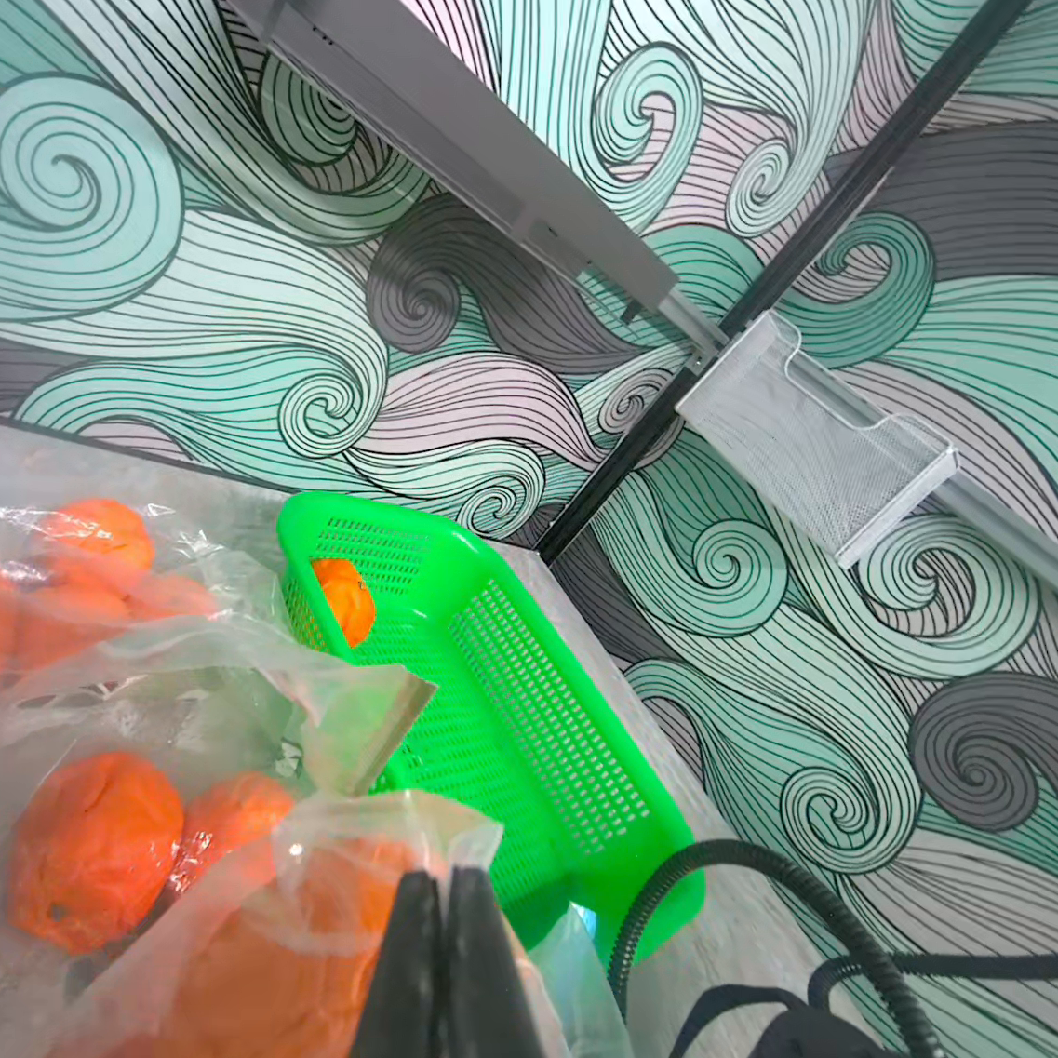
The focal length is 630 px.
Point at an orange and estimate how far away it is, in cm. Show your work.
Pixel: (99, 825)
Endpoints: (21, 815), (165, 884)
Size in the image = sqrt((165 - 21)^2 + (884 - 815)^2) = 160 px
Actual size: about 6.8 cm
Depth = focal length * actual size / size in the image = 630 * 6.8 / 160 = 26.8 cm
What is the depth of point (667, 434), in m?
0.925
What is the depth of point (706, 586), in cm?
85.8
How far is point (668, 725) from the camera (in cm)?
86.6
